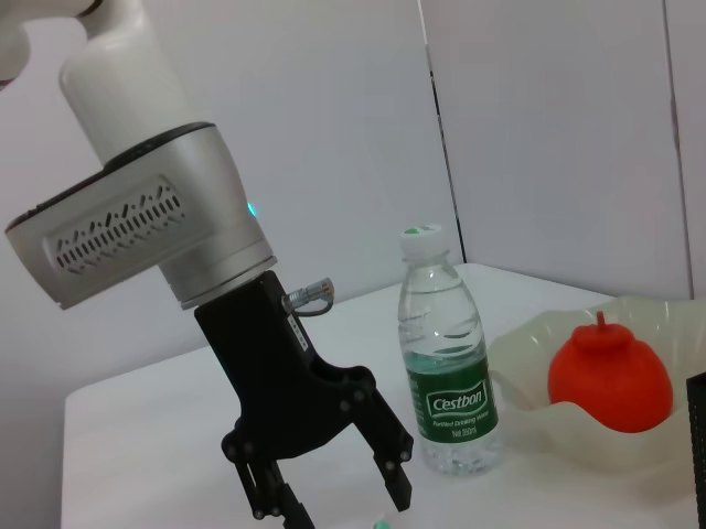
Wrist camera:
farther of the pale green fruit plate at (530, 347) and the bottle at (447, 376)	pale green fruit plate
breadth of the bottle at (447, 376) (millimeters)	58
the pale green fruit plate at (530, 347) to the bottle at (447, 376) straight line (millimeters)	139
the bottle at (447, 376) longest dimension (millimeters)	180
